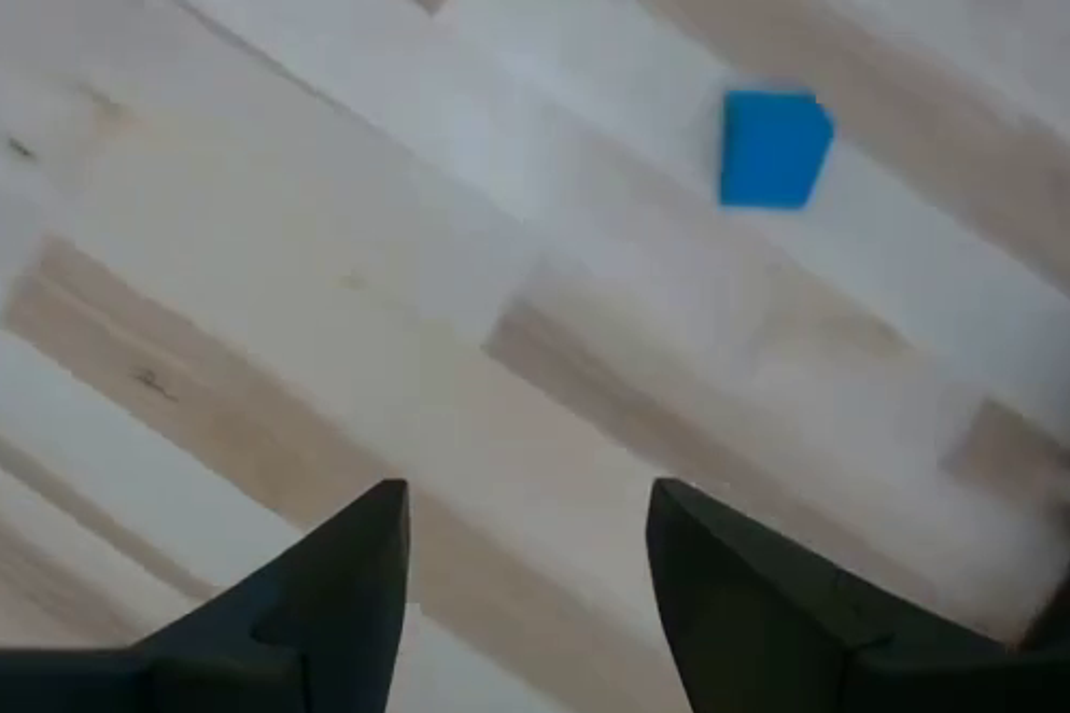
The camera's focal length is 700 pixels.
Q: is the blue block thinner than 8 cm across
Reply YES or NO.
A: YES
